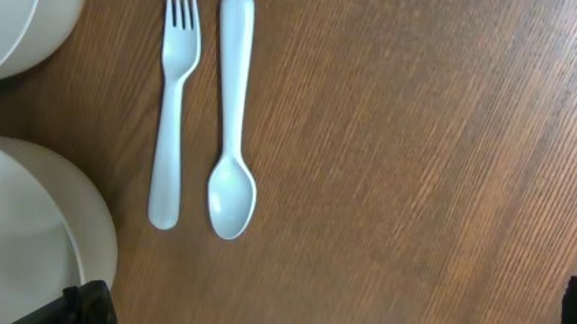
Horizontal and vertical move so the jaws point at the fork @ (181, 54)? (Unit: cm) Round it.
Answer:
10 centimeters left, 0 centimeters up
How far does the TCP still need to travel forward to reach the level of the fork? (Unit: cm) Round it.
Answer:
about 22 centimeters
